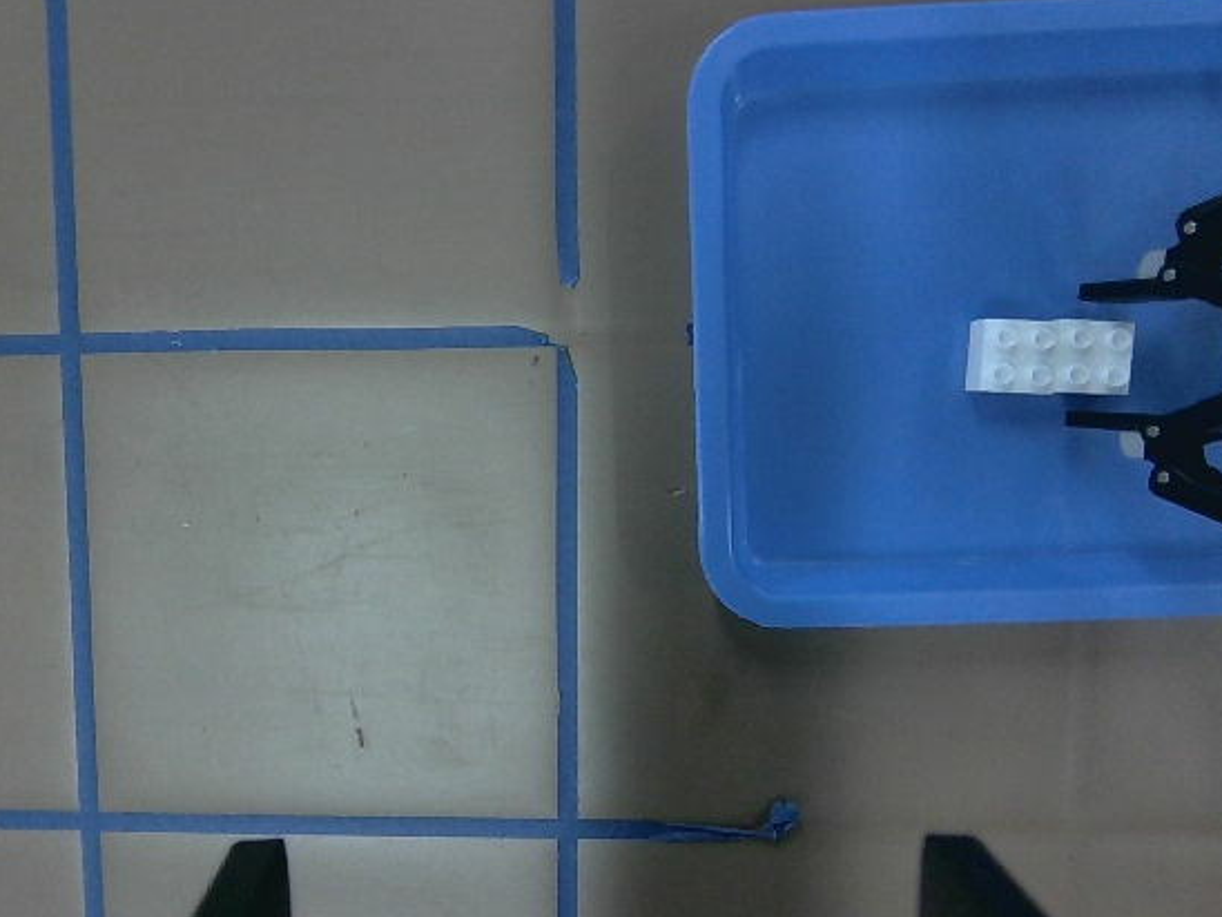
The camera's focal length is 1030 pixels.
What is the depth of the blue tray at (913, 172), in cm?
43.5
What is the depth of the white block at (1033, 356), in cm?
43.6
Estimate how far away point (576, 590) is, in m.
0.496
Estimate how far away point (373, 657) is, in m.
0.505
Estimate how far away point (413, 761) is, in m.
0.508
